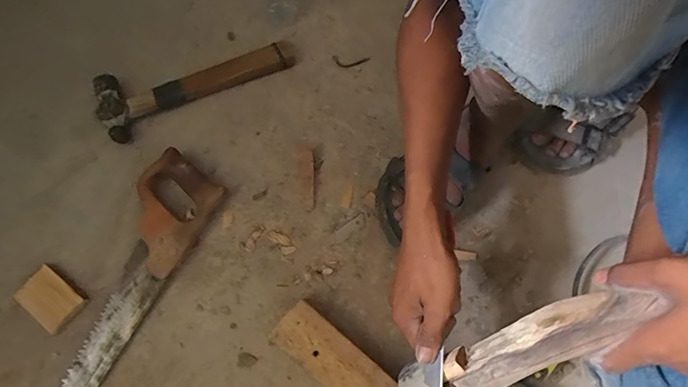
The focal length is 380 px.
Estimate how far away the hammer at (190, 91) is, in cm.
59.1
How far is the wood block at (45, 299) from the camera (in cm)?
46.7
